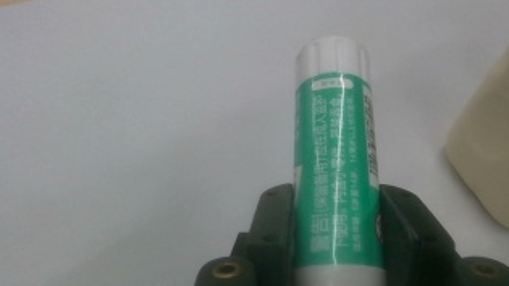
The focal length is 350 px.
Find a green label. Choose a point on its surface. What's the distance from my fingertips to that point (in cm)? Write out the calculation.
Where the fingertips would meet: pixel (332, 215), depth ≈ 11.4 cm
Green label: pixel (336, 168), depth ≈ 8.9 cm
Forward = object depth − fingertip depth = 8.9 − 11.4 = -2.5 cm
Right of the fingertips ≈ -0.1 cm
Down from the fingertips ≈ -1.3 cm
Distance = √(forward² + right² + down²) = √((-2.5)² + (-0.1)² + (-1.3)²) = 2.8 cm
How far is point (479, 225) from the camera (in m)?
0.212
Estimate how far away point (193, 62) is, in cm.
25.5
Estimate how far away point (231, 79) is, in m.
0.250
